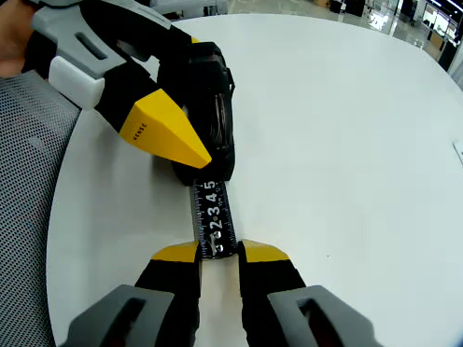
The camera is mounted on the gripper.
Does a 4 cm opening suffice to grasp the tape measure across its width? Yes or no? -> yes
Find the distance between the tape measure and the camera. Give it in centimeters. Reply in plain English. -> 13 cm from the camera.
